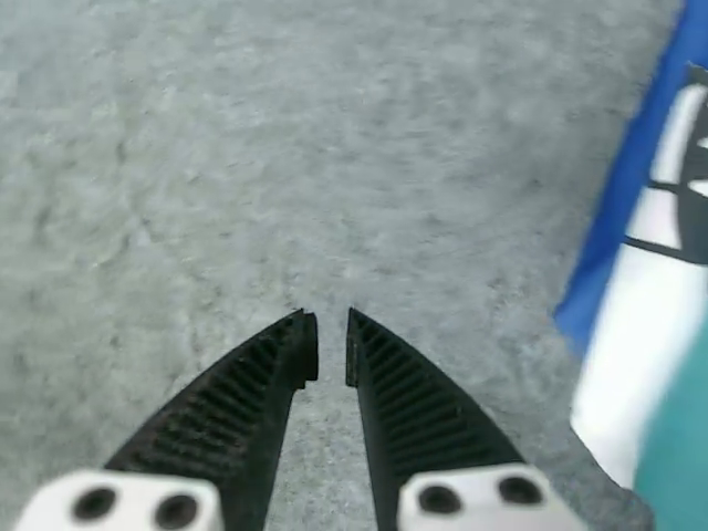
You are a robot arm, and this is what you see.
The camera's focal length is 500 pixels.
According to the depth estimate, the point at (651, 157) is 7 inches from the camera.
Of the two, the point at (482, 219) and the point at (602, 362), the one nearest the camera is the point at (602, 362).
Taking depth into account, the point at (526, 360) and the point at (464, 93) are 5 inches apart.
